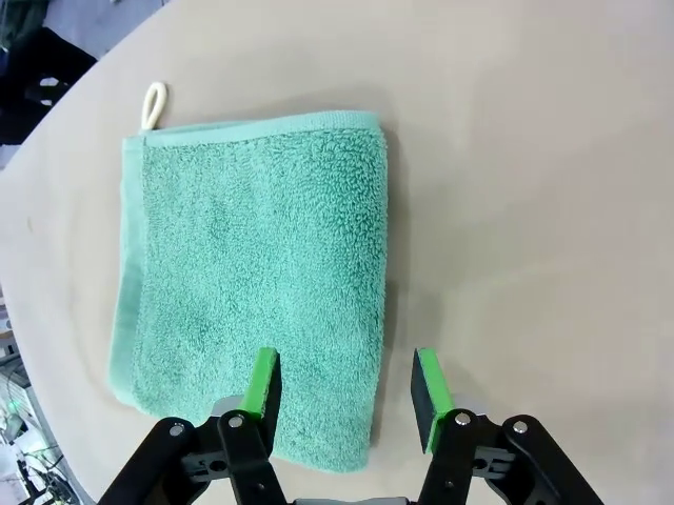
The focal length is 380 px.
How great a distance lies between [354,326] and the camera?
167 mm

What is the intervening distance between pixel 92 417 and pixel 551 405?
0.494 meters

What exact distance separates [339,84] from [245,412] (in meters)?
0.142

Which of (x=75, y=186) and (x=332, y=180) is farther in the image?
(x=75, y=186)

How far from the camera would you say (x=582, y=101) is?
12.1cm

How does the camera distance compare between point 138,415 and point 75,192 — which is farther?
point 138,415

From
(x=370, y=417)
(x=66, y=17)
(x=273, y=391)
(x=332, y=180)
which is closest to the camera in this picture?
(x=273, y=391)

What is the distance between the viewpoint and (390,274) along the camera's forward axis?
17.4 centimetres

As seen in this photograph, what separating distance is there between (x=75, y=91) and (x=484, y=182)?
34.2 centimetres

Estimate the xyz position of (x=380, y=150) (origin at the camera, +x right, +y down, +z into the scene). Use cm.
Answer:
(1.7, -4.4, 14.8)

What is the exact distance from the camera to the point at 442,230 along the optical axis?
0.521ft

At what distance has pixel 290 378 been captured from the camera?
0.609 ft

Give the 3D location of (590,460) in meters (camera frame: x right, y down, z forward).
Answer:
(0.129, 0.102, 0.147)

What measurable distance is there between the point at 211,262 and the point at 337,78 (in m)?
0.112

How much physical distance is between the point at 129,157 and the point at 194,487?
18.5 cm

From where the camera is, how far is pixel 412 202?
162mm

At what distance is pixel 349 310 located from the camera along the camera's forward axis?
166mm

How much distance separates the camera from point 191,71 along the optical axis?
0.650 ft

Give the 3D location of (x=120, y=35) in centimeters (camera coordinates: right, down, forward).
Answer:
(-108.2, -112.3, 143.0)

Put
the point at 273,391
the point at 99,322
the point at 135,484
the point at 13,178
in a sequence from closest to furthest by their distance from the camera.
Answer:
the point at 135,484 → the point at 273,391 → the point at 99,322 → the point at 13,178

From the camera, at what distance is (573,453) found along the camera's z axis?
0.151 meters

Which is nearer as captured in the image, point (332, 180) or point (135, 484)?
point (135, 484)

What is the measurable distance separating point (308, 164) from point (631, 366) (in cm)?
17.0
